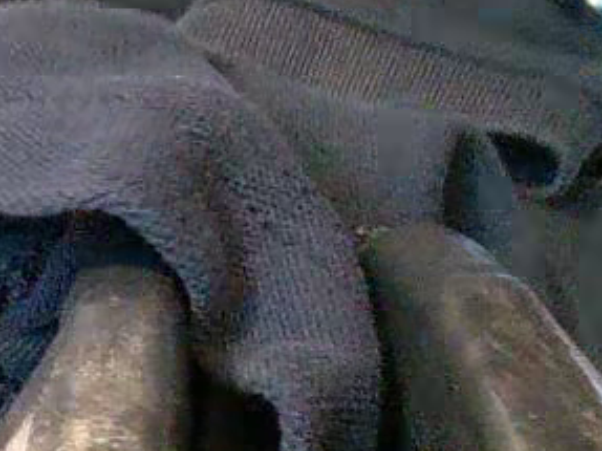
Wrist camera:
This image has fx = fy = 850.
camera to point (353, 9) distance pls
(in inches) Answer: 6.4 inches
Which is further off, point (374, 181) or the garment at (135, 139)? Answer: Point (374, 181)
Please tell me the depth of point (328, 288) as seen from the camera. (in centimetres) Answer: 7.9 centimetres
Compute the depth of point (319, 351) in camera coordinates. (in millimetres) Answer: 74 millimetres
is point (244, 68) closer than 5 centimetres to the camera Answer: Nope
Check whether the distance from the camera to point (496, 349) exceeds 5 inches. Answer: Nope
